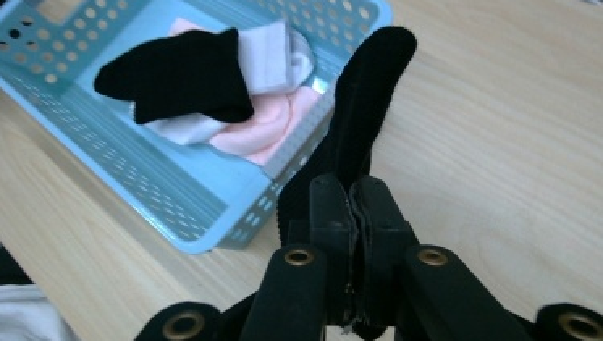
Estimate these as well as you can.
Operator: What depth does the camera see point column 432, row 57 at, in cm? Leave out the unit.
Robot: 31.2
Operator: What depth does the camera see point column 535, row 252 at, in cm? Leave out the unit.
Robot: 24.5
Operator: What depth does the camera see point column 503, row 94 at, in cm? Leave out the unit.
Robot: 28.8
